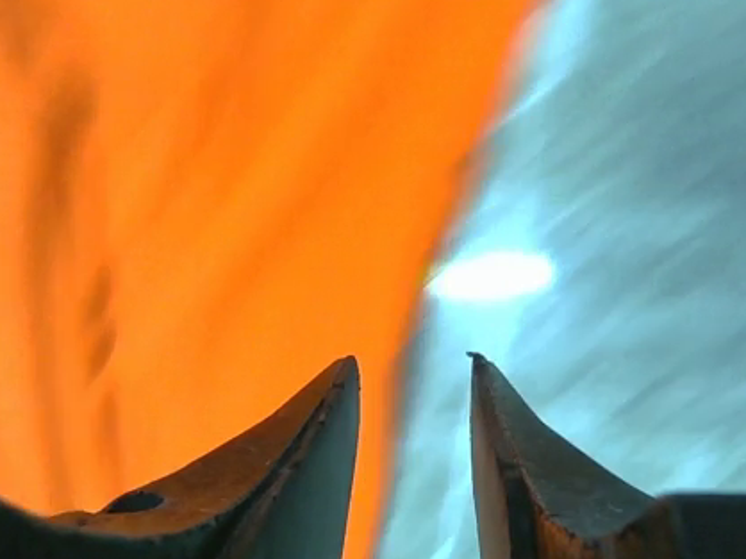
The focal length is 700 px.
> Along the gripper's forward direction, how far do the fingertips have left to the orange cloth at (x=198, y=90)? (in meters) Return JSON.
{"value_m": 0.091}
> Horizontal alignment with the orange cloth requires moving which way, left or right? Return JSON.
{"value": "left"}
